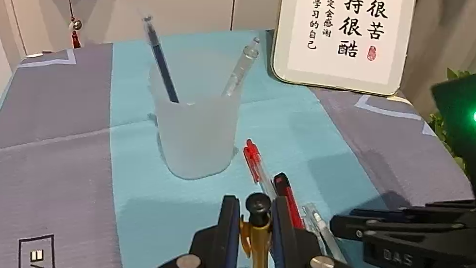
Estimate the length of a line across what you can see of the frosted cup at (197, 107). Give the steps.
True span ~ 11.4 cm
Edge pixels: (191, 49), (206, 175)
Span in pixels = sqrt((206 - 191)**2 + (175 - 49)**2) = 127 px
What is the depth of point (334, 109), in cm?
36.8
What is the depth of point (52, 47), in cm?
55.9
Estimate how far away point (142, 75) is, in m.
0.364
